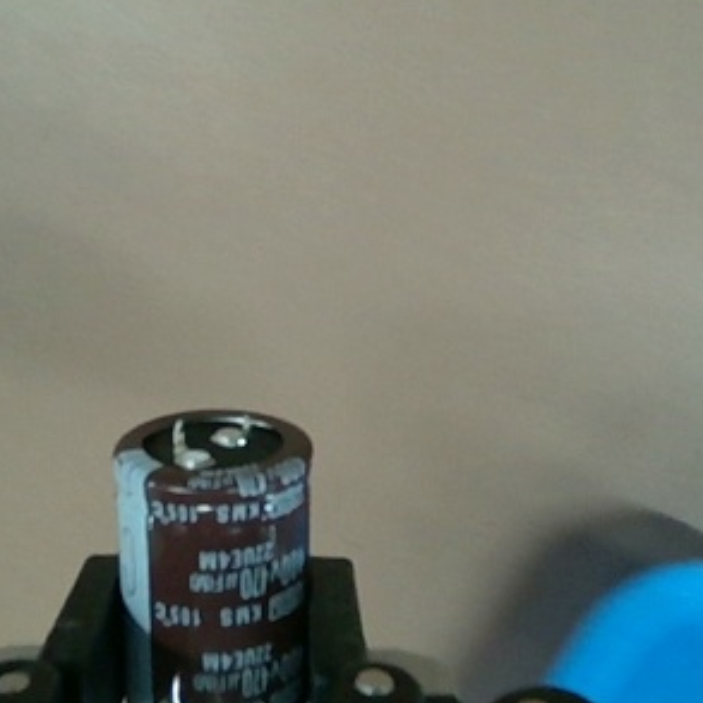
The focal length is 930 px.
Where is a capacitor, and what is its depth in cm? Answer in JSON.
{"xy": [209, 572], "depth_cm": 13.7}
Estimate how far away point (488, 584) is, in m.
0.290
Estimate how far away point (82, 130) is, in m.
0.290
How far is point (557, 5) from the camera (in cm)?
26.8
